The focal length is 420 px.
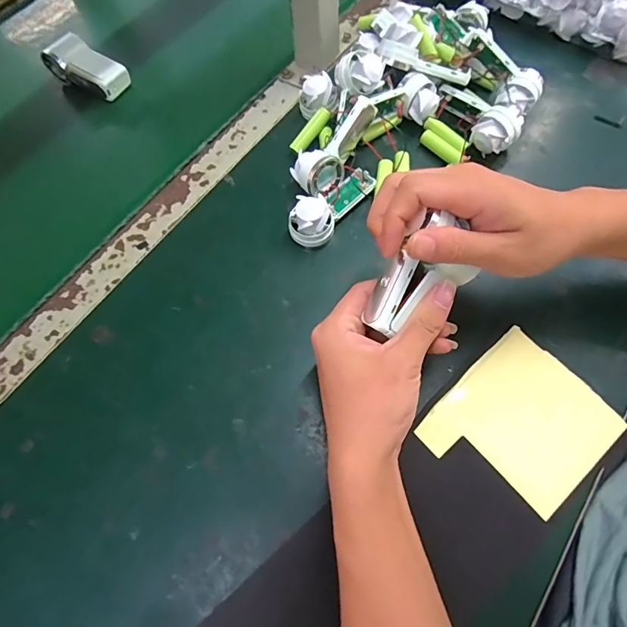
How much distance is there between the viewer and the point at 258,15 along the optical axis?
1.704ft

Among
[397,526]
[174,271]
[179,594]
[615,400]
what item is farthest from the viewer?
[174,271]

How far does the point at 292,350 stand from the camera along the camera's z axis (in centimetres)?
34.7

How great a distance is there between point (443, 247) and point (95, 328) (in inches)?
11.40

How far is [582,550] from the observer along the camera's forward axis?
1.182 ft

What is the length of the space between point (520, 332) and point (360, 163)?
0.224 meters

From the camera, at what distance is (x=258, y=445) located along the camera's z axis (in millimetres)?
318

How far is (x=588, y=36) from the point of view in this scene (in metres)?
0.464

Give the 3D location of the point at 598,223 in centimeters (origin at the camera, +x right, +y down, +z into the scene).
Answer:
(17.4, -5.5, 25.8)

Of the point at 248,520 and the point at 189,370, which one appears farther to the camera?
the point at 189,370

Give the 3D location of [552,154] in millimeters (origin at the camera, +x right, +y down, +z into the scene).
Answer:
(239, -159, 423)

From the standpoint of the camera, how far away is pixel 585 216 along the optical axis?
261mm

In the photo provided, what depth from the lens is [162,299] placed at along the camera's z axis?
1.214 feet

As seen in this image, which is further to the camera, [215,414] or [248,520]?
[215,414]

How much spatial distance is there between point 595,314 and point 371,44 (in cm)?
33.8

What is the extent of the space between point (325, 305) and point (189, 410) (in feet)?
0.458

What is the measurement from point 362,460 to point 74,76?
520 millimetres

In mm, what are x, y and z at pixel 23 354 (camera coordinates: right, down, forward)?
(-244, 34, 356)

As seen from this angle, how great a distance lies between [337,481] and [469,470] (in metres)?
0.109

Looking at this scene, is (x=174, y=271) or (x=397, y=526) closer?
(x=397, y=526)

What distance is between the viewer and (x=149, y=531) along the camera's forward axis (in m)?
0.297

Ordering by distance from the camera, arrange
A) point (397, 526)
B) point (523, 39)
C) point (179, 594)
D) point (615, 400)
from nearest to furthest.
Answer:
point (397, 526), point (179, 594), point (615, 400), point (523, 39)

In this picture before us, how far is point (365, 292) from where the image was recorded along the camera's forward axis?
29.3 centimetres
